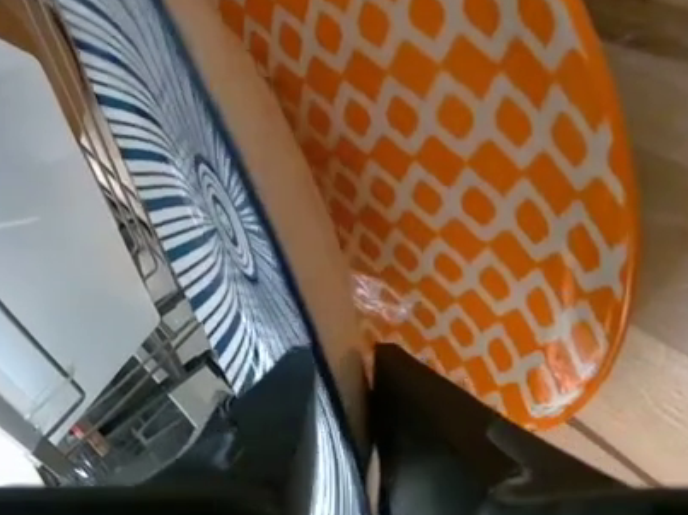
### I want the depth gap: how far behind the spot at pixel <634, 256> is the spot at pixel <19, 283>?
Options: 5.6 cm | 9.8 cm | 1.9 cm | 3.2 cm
9.8 cm

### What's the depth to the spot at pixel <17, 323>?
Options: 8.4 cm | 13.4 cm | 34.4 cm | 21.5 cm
21.5 cm

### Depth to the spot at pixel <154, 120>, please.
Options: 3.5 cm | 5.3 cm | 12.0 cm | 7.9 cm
12.0 cm

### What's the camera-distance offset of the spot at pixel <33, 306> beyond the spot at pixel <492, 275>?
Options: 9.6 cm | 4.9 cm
9.6 cm

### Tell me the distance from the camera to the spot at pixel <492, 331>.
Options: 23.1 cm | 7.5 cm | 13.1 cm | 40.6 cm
13.1 cm

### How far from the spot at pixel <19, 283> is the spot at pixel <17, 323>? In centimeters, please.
1.7 cm

